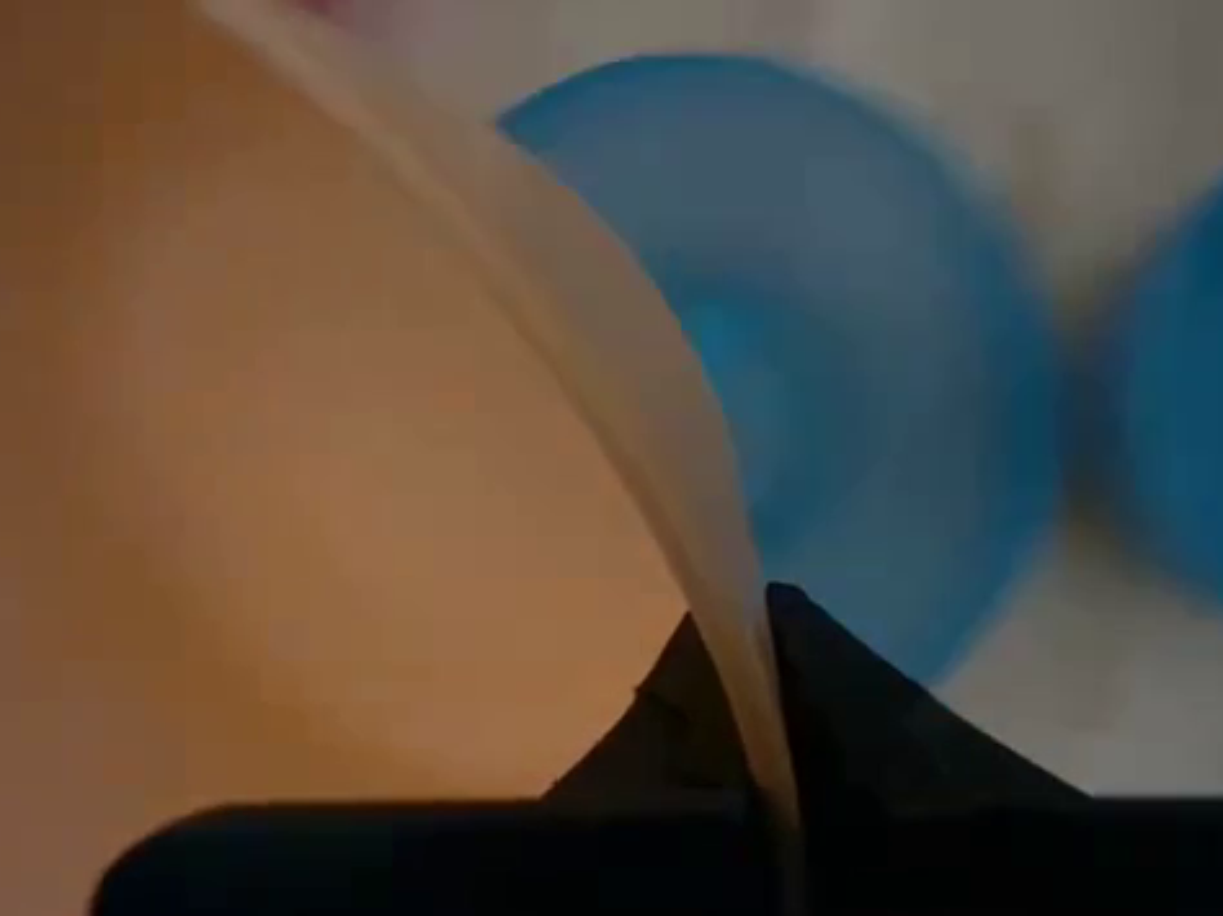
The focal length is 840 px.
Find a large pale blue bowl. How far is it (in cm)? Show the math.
Location: (821, 246)
Edge pixels: (680, 57), (999, 591)
Apparent size = sqrt((999 - 680)^2 + (591 - 57)^2) = 622 px
Physical size ≈ 20.0 cm
Distance = focal length * physical size / apparent size = 840 * 20.0 / 622 = 27.0 cm
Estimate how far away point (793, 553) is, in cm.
26.8
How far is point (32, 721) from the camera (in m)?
0.132
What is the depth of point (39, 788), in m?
0.129
